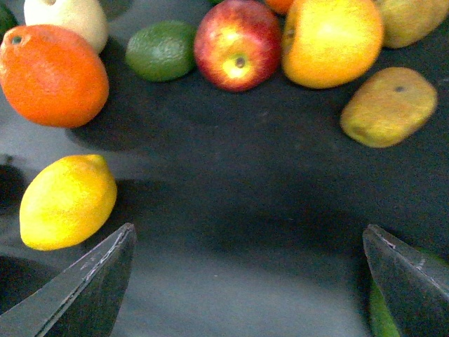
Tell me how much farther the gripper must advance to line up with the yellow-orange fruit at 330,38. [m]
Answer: around 0.161 m
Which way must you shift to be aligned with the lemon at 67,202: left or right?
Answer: left
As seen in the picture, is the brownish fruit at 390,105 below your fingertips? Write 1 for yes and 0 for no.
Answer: 0
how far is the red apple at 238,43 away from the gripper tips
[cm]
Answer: around 18.2 cm
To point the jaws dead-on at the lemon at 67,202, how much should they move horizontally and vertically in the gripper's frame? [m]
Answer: left: 0.127 m / down: 0.056 m
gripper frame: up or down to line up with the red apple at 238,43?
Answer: up
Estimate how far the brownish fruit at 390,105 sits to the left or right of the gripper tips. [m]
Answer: right: 0.115 m
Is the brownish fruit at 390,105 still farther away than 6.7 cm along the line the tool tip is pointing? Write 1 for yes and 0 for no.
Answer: 1
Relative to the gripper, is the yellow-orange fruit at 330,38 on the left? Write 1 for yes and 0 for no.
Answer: 0
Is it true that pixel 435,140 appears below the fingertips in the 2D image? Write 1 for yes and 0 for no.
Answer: 0
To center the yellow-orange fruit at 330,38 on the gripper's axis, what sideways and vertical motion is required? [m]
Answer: right: 0.073 m / up: 0.052 m
